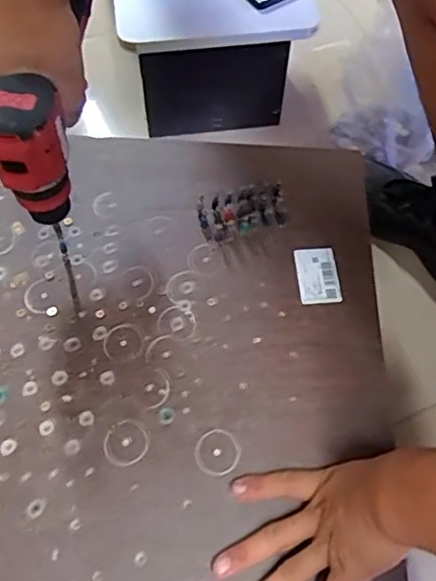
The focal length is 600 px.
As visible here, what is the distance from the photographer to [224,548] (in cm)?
50.2

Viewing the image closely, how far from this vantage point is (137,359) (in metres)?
0.566

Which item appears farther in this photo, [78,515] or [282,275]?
[282,275]

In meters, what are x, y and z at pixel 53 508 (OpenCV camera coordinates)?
(-0.128, 0.166, 0.513)

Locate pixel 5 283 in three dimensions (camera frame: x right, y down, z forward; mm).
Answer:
(-204, -11, 595)

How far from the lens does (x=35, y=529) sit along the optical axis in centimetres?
50.8

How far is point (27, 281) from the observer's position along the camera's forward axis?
59.4 centimetres

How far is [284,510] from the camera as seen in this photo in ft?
1.668

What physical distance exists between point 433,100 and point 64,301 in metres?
0.412

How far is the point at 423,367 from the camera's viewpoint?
798 millimetres

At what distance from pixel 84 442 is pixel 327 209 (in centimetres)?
32.5

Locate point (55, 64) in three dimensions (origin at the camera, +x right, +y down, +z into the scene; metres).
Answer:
(-0.119, -0.167, 0.424)

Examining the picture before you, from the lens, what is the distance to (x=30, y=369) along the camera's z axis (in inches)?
22.09

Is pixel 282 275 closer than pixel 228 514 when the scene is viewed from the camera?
No

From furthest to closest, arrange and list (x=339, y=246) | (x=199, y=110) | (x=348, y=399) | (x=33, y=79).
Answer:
(x=199, y=110)
(x=339, y=246)
(x=348, y=399)
(x=33, y=79)

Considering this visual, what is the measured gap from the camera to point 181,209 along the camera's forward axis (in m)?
0.634

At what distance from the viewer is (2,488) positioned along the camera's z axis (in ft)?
1.705

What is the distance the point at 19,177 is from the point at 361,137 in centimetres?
63.9

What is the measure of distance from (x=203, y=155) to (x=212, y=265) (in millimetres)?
144

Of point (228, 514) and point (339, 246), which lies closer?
point (228, 514)

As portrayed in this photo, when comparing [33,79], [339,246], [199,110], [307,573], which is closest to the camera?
[33,79]

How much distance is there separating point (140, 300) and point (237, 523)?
21.1 centimetres

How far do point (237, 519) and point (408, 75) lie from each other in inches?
24.33
